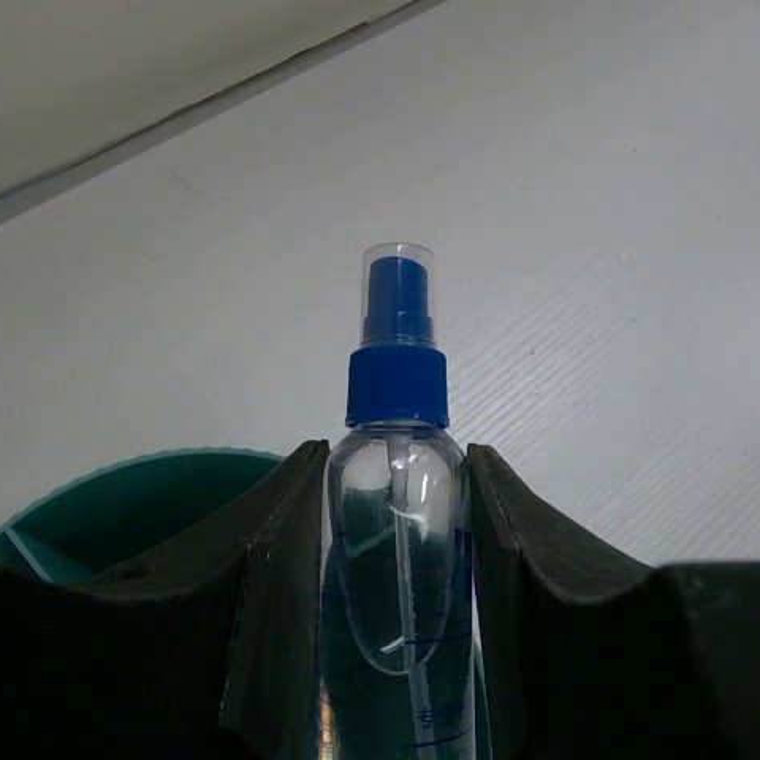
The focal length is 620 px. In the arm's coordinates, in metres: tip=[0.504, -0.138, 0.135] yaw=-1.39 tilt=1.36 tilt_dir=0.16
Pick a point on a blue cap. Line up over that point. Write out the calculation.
Blue cap: at (398, 388)
Going straight down, the gripper lands at: (401, 456)
Error right in the picture ≈ -0.001 m
Error up in the picture ≈ 0.005 m
Picture right, in the arm's axes = (cos(yaw), sin(yaw)) = (cos(-1.39), sin(-1.39)) = (0.180, -0.984)
Picture up, in the arm's axes = (-sin(yaw), cos(yaw)) = (0.984, 0.180)
Move = error right × picture right + error up × picture up = -0.001 × (0.180, -0.984) + 0.005 × (0.984, 0.180) = (0.005, 0.002) m
Goal = tip + move = (0.504, -0.138) + (0.005, 0.002) = (0.509, -0.136) m
Distance to move = √(0.005² + 0.002²) = 0.005 m
Lined up before moving (within 0.02 m)? 0.005 < 0.02, so yes
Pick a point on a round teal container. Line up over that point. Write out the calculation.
Round teal container: at (121, 504)
Going straight down, the gripper lands at: (401, 456)
Error right in the picture ≈ -0.080 m
Error up in the picture ≈ -0.003 m
Picture right, in the arm's axes = (cos(yaw), sin(yaw)) = (cos(-1.39), sin(-1.39)) = (0.180, -0.984)
Picture up, in the arm's axes = (-sin(yaw), cos(yaw)) = (0.984, 0.180)
Move = error right × picture right + error up × picture up = -0.080 × (0.180, -0.984) + (-0.003) × (0.984, 0.180) = (-0.017, 0.078) m
Goal = tip + move = (0.504, -0.138) + (-0.017, 0.078) = (0.487, -0.060) m
Distance to move = √((-0.017)² + 0.078²) = 0.080 m
Lined up before moving (within 0.02 m)? 0.080 ≥ 0.02, so no
